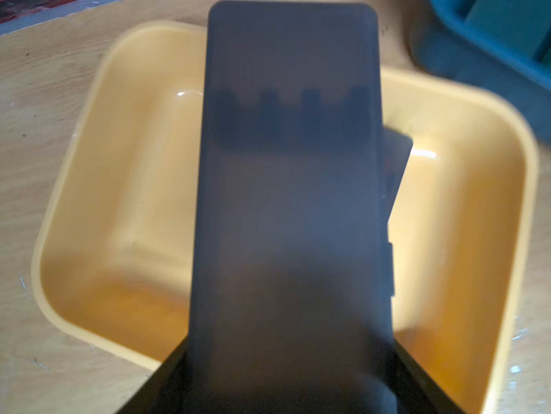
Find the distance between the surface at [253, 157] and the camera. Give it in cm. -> 8.2
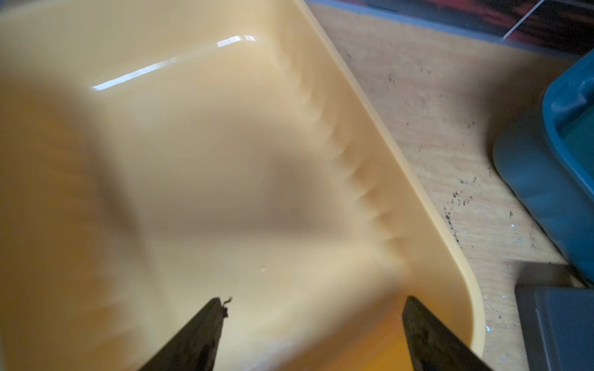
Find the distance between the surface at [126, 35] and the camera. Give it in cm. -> 19.0
